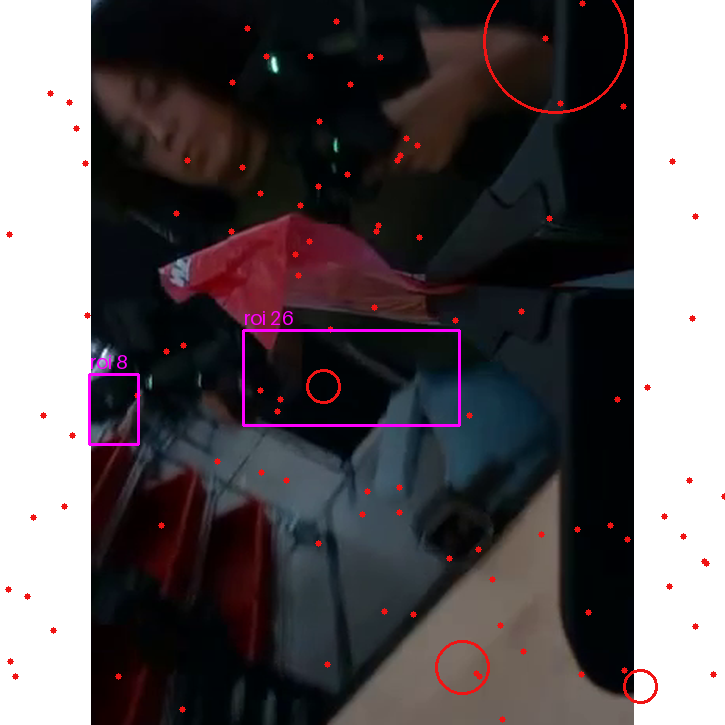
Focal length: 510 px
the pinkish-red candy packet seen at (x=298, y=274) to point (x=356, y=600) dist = 212 centimetres
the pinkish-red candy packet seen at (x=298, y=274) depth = 10 centimetres
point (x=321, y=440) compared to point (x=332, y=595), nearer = point (x=332, y=595)
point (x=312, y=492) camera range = 285 centimetres
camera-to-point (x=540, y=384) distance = 6 centimetres
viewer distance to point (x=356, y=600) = 200 centimetres
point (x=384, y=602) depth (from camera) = 186 centimetres
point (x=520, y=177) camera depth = 6 centimetres
